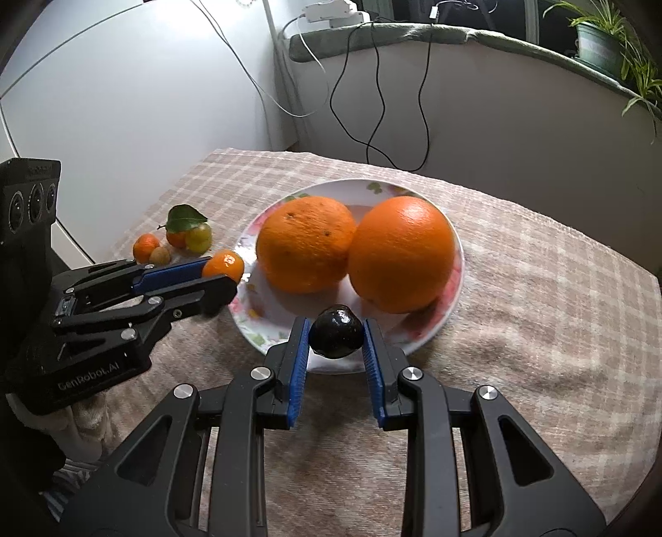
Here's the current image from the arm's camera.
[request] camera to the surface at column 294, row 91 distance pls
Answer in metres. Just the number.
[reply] 0.566
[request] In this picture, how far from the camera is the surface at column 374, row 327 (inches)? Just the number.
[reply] 4.3
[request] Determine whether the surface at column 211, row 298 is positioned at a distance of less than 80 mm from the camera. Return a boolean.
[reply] false
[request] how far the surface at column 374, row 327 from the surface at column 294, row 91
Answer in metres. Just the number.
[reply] 0.674
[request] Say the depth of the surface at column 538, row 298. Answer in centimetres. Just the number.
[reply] 15.9
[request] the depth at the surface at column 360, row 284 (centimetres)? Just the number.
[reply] 14.2
